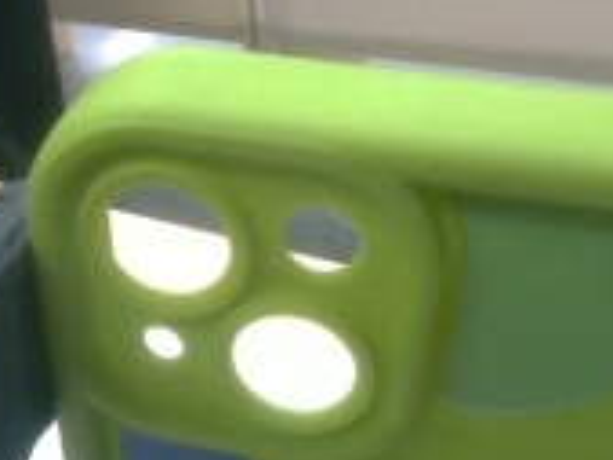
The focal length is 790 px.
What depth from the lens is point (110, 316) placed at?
0.085 metres

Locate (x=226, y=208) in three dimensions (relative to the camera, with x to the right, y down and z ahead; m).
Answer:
(-0.008, -0.002, 0.076)

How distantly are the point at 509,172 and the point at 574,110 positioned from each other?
0.033 feet

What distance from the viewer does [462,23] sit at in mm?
1604

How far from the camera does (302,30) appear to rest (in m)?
1.775

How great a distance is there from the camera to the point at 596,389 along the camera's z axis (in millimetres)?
79

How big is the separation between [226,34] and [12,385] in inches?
73.15

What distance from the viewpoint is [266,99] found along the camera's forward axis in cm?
7.3

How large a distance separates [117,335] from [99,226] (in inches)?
0.51

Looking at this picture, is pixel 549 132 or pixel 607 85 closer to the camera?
pixel 549 132

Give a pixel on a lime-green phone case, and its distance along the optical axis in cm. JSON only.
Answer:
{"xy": [447, 338], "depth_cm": 7.9}

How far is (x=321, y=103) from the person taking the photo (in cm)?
7.2

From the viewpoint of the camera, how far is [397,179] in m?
0.071

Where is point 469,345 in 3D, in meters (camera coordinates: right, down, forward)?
(0.016, 0.011, 0.080)

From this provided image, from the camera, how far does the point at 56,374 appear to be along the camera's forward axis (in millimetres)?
90

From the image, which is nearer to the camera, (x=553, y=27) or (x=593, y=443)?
(x=593, y=443)

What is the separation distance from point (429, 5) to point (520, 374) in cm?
162.2

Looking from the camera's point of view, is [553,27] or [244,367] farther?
[553,27]
